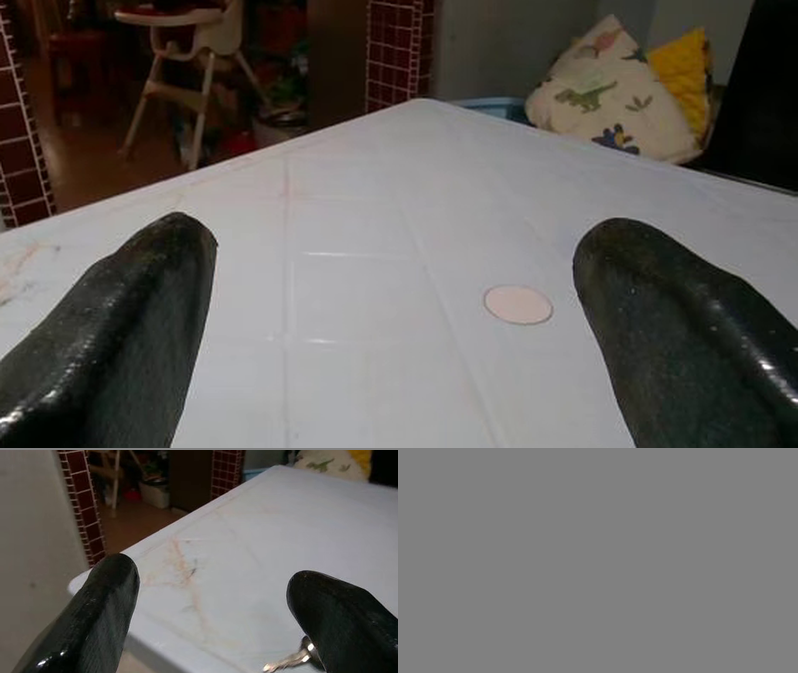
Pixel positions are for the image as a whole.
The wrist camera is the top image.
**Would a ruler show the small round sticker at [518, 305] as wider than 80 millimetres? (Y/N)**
N

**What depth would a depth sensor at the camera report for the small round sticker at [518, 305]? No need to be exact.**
It's 419 millimetres away.

